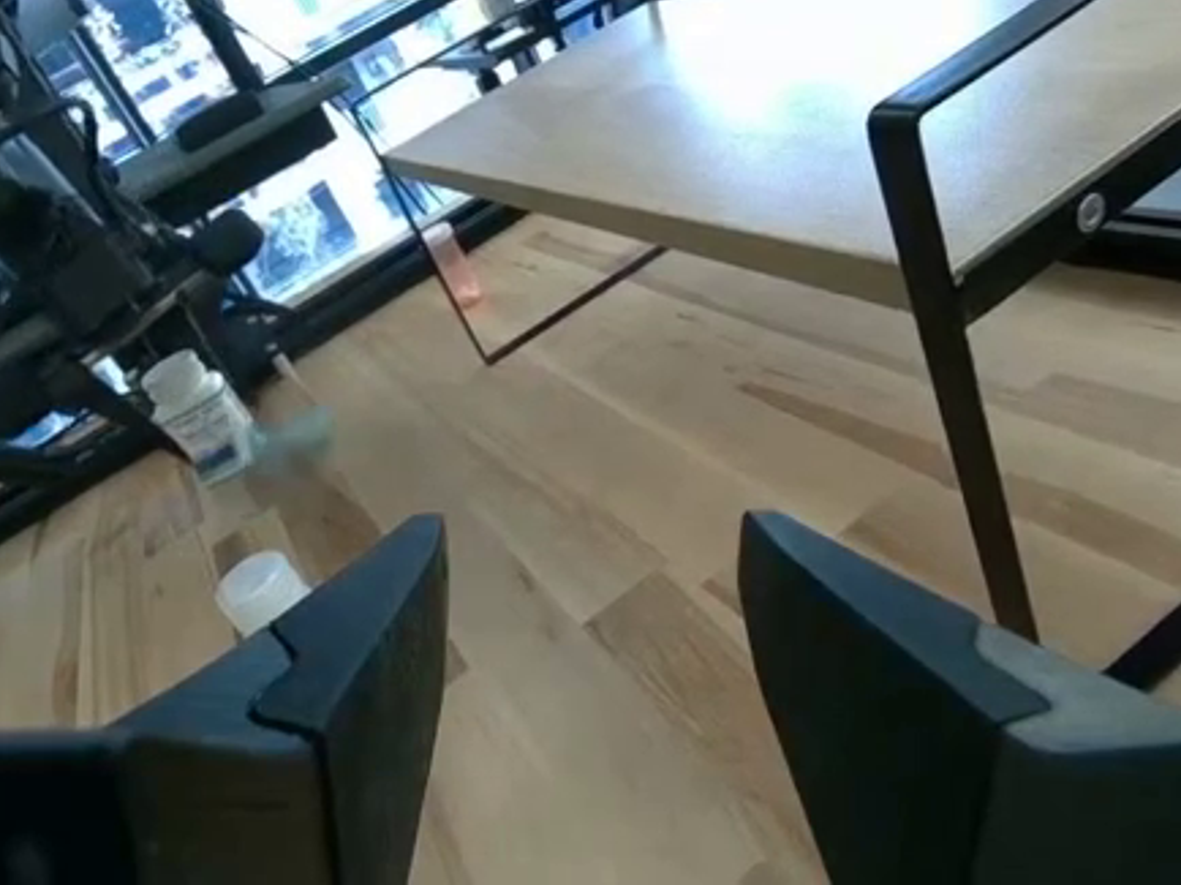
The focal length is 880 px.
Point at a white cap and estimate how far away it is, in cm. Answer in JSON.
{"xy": [262, 589], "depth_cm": 34.9}
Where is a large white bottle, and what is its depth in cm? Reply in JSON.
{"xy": [200, 412], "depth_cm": 53.9}
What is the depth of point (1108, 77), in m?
0.201
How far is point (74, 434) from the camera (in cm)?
74.8
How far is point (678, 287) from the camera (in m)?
0.553
